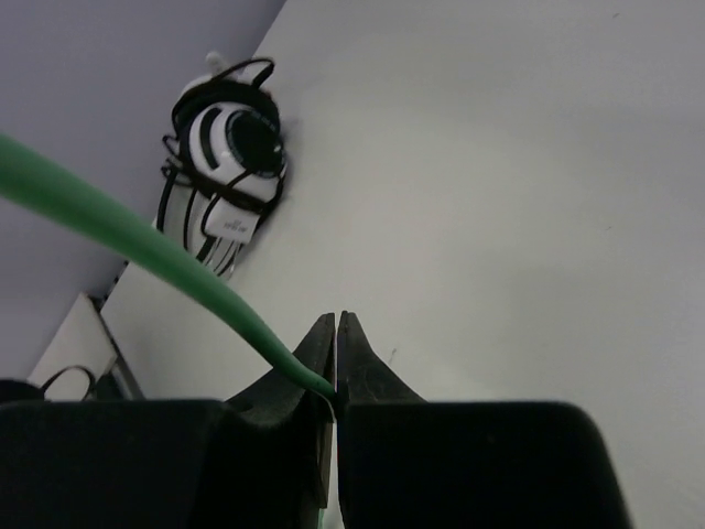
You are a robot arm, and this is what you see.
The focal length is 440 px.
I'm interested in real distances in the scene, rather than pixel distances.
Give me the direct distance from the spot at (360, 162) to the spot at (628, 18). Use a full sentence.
Measured in 3D, the distance from the spot at (360, 162) to the spot at (628, 18) is 205 mm.
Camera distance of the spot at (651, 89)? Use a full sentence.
The distance from the camera to the spot at (651, 89) is 243 mm.
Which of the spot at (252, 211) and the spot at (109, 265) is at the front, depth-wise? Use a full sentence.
Depth-wise, of the spot at (252, 211) and the spot at (109, 265), the nearer is the spot at (252, 211).
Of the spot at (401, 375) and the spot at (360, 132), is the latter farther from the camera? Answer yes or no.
Yes.
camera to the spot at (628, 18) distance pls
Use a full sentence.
In this image, the depth of the spot at (628, 18) is roughly 268 mm.
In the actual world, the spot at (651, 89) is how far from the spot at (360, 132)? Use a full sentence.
The Euclidean distance from the spot at (651, 89) to the spot at (360, 132) measures 216 mm.
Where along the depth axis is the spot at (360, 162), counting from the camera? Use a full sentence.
From the look of it, the spot at (360, 162) is 370 mm from the camera.
